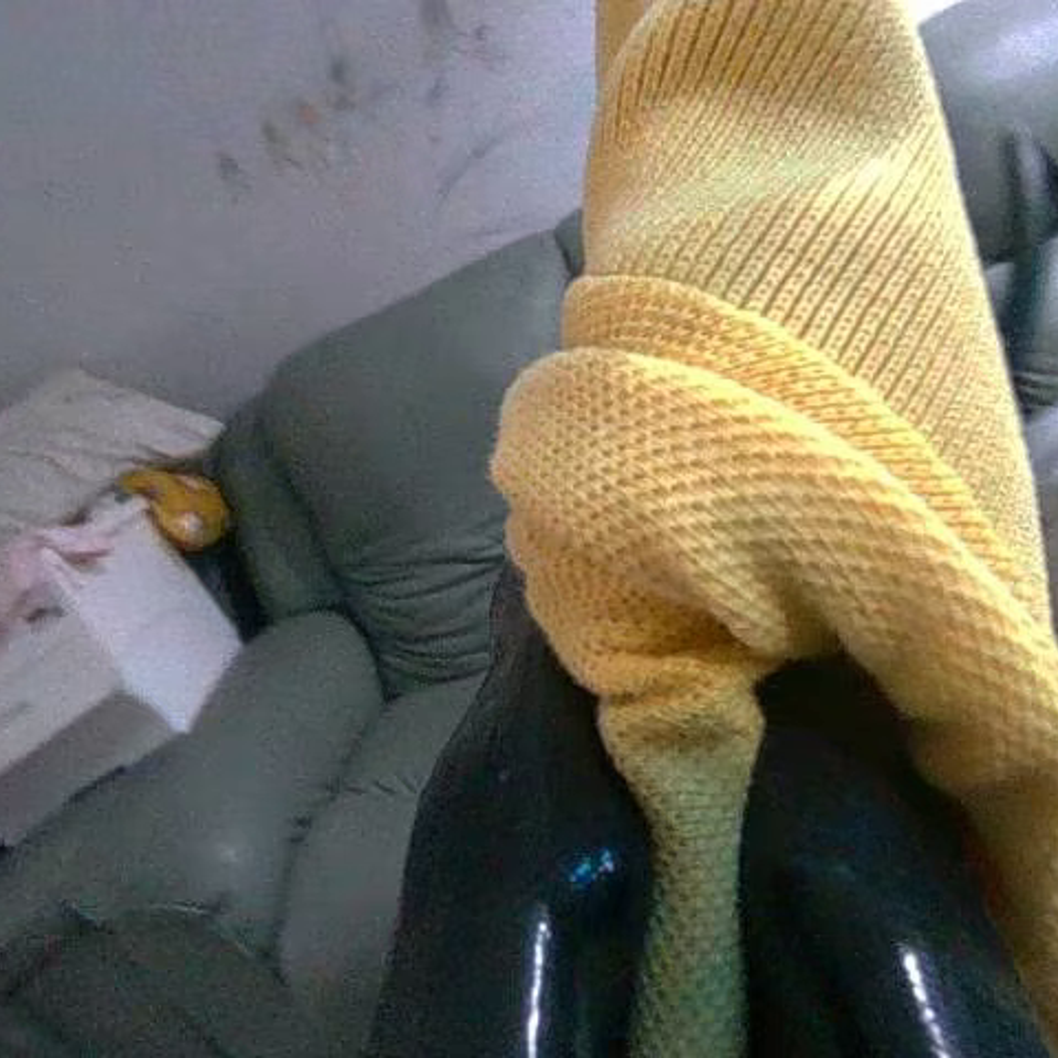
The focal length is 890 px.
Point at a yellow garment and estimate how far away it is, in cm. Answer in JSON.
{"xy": [761, 468], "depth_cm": 5.9}
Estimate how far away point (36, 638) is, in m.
1.01
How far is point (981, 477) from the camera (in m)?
0.07
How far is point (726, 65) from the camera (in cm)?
8.5
